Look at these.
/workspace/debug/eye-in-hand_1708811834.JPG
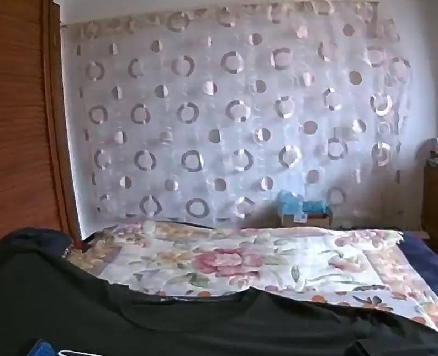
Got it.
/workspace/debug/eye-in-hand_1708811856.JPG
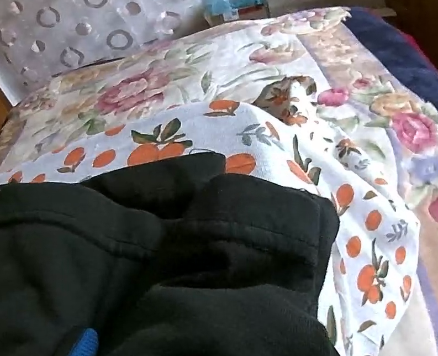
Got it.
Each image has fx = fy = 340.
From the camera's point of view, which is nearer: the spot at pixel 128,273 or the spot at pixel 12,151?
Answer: spot at pixel 128,273
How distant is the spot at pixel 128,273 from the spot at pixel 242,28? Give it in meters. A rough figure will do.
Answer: 1.2
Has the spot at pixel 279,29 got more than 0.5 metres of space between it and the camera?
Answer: yes
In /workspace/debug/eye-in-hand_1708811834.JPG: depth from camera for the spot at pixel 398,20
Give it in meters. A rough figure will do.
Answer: 1.9
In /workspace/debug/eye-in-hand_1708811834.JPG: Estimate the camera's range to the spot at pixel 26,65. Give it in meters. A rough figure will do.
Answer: 1.1
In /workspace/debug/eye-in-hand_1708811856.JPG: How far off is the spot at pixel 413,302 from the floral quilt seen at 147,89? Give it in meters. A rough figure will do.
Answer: 0.9
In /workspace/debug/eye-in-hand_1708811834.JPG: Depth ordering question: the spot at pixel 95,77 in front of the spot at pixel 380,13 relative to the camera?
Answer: no
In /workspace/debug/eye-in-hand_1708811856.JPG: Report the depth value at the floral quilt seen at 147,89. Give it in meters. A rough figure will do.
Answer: 1.0
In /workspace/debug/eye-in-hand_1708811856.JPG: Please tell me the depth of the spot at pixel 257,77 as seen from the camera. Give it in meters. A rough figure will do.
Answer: 0.9
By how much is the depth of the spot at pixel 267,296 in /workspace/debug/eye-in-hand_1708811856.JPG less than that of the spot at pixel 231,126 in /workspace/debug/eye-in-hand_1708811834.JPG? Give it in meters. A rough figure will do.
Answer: 2.0
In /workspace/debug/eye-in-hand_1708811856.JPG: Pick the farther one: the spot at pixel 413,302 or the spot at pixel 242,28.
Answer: spot at pixel 242,28
